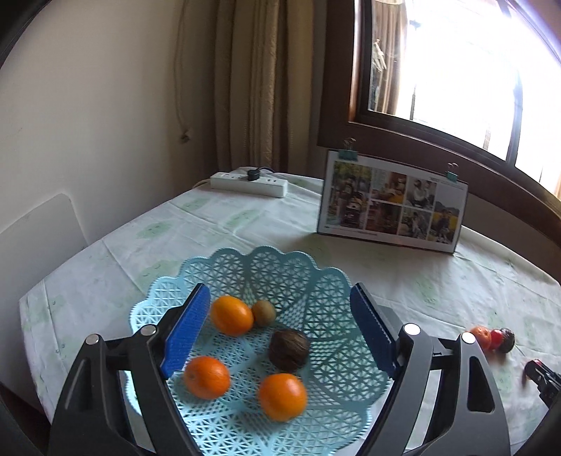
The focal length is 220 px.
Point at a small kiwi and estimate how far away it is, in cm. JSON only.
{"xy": [264, 312], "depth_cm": 20.0}
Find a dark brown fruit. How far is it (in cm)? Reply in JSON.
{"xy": [289, 350], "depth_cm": 16.6}
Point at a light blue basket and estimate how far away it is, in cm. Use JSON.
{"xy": [309, 277], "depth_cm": 22.1}
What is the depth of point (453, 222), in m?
0.312
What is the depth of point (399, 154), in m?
0.644
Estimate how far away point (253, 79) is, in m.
0.610
